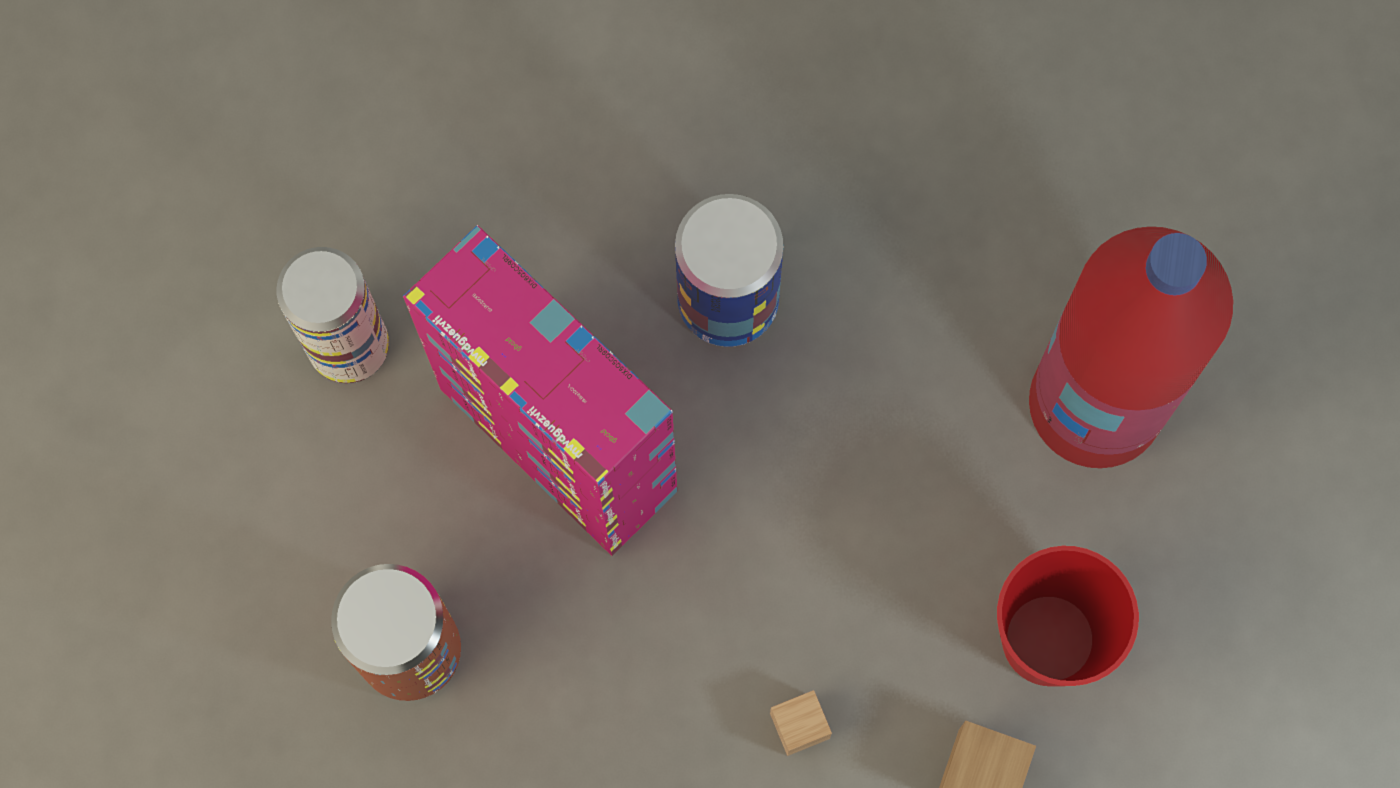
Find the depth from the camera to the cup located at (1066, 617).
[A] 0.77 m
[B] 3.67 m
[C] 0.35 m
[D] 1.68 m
D

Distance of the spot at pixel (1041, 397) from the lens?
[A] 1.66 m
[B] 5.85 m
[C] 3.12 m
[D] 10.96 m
A

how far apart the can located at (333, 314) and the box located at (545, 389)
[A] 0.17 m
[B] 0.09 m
A

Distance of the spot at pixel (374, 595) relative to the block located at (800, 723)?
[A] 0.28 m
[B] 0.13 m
A

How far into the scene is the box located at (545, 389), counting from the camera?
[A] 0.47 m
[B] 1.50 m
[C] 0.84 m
B

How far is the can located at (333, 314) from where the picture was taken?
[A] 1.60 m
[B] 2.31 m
A

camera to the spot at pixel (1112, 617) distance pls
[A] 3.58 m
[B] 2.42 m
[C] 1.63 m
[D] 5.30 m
C

